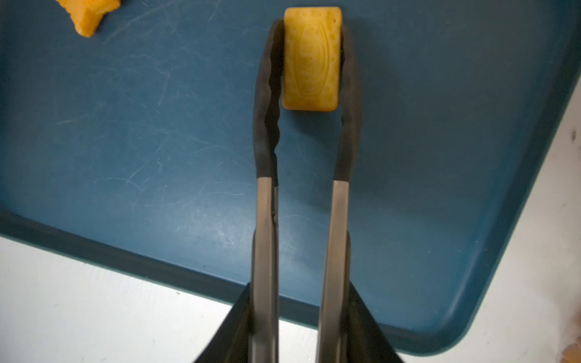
The estimated depth of pixel (423,191) from the camera is 147 millimeters.
The distance from the yellow rectangular embossed cookie at (311,60) to pixel (227,267) is 147 millimeters.
Measured in 3D, the distance from pixel (79,66) to pixel (464,302) is 322 millimeters.
The camera's distance to pixel (133,155) comes out to 143 millimeters.
Of pixel (347,317) and the yellow rectangular embossed cookie at (311,60), the more remote from the camera is the yellow rectangular embossed cookie at (311,60).
